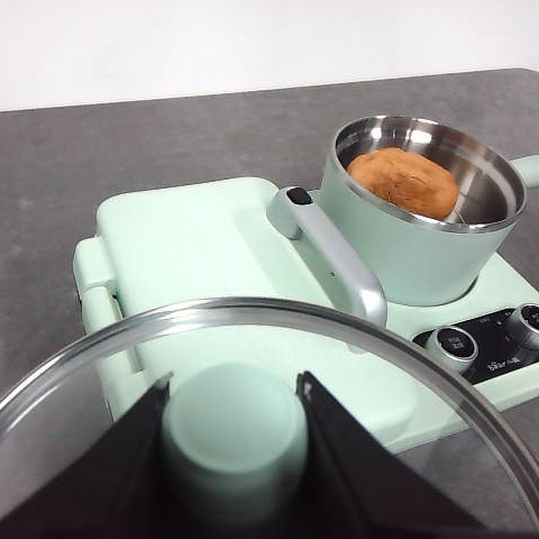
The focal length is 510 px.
Which arrow key, right or left, moves a cursor on this image from the chrome handle toward the mint-green small steamer?

Right.

After rotating the image 180 degrees, is the mint-green small steamer on the right or left of the chrome handle?

Left.

Imagine arms parked at each side of the frame. Which arm, right or left, would need to stretch less to reach the orange-brown potato?

Right.

